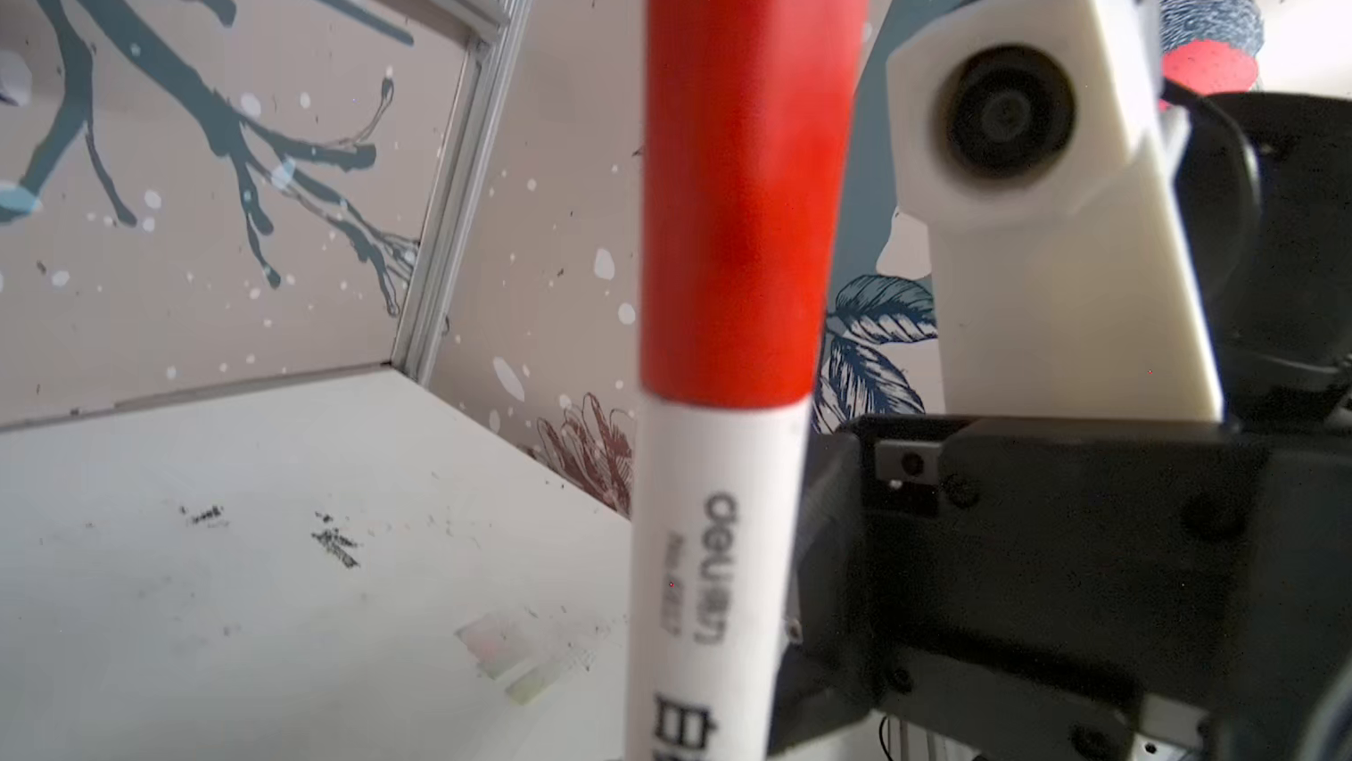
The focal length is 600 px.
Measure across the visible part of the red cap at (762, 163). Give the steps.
True span ≈ 1.5 cm
Edge pixels: (644, 161), (842, 165)
Apparent span = √((842 − 644)² + (165 − 161)²) = 198 px
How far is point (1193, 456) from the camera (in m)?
0.097
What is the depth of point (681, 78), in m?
0.042
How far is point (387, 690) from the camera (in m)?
0.396
